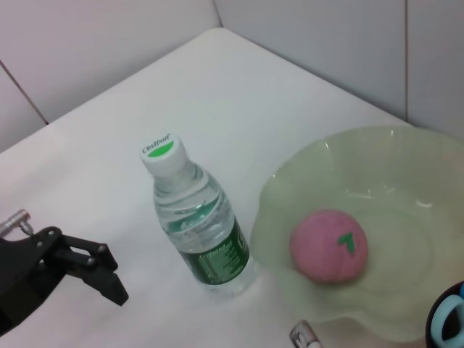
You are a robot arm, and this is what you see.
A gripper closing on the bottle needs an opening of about 5.8 centimeters.
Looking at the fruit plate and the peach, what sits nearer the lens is the peach.
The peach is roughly 6.6 centimeters across.
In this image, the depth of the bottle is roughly 34.1 centimeters.
